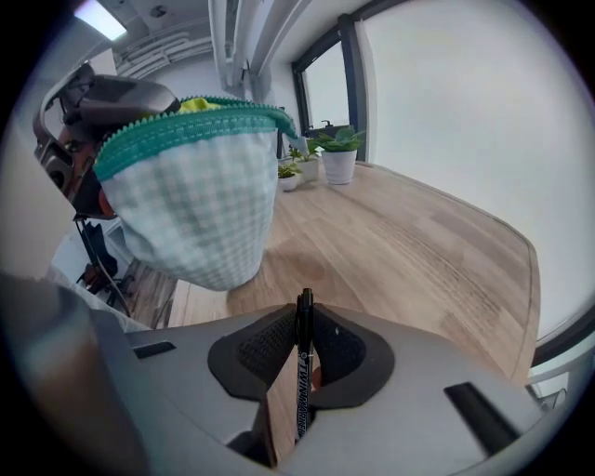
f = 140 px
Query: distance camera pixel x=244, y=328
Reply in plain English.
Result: Measured from the camera, pixel x=244, y=328 is 6 cm away.
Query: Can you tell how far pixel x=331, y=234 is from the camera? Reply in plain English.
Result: Pixel x=331, y=234 appears at a camera distance of 23 cm.
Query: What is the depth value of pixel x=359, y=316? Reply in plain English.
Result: Pixel x=359, y=316 sits 8 cm from the camera.
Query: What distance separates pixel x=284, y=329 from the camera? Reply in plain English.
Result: Pixel x=284, y=329 has a depth from the camera of 9 cm.
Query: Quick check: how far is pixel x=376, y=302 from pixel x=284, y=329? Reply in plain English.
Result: Pixel x=284, y=329 lies at a distance from pixel x=376, y=302 of about 11 cm.
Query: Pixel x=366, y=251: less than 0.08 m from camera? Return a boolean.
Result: false
